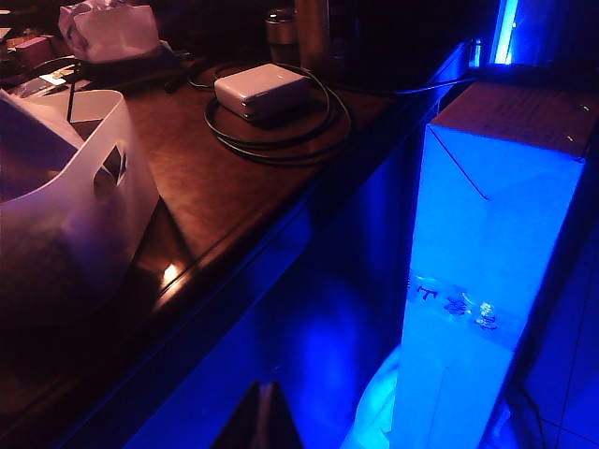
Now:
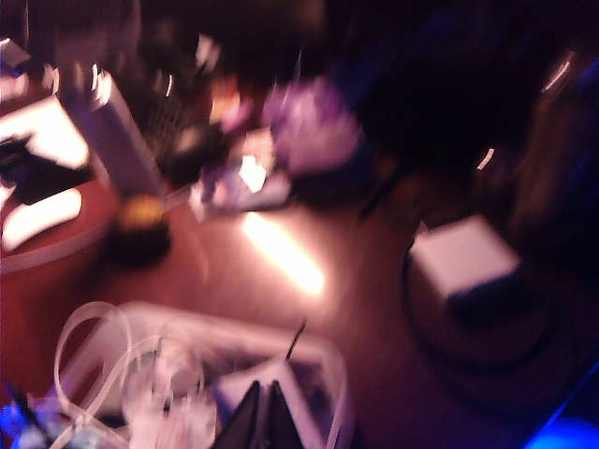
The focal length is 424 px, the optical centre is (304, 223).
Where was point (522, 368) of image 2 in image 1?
[312, 138]
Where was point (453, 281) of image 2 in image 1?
[248, 94]
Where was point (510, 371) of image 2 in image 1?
[302, 142]
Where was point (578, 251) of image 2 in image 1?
[354, 80]
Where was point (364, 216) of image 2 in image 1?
[173, 90]
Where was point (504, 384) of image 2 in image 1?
[297, 149]
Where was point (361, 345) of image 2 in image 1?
[167, 155]
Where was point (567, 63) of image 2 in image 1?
out of view
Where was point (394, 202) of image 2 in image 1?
[201, 80]
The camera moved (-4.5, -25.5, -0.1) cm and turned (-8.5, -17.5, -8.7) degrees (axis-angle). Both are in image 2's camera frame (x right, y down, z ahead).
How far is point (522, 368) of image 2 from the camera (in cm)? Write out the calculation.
Match in image 1: (312, 138)
Lens distortion: small
With the camera's turn undone = (312, 138) rotated by (8.5, 17.5, 8.7) degrees = (469, 75)
Shift in y = 75 − 368 = -293 px
Pixels from centre = 75 − 223 = -148 px
Depth = (focal length × move down − pixels from centre × move ahead) ÷ shift = (424 × (-25.5) − (-148) × (-0.1)) ÷ (-293) = (-10812 − 14.8) ÷ (-293) = -10826.8 ÷ (-293) = 37.0 cm
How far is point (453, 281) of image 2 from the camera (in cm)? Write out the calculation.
Match in image 1: (248, 94)
Lens distortion: small
With the camera's turn undone = (248, 94) rotated by (8.5, 17.5, 8.7) degrees = (406, 21)
Shift in y = 21 − 281 = -260 px
Pixels from centre = 21 − 223 = -202 px
Depth = (focal length × move down − pixels from centre × move ahead) ÷ shift = (424 × (-25.5) − (-202) × (-0.1)) ÷ (-260) = (-10812 − 20.2) ÷ (-260) = -10832.2 ÷ (-260) = 41.7 cm
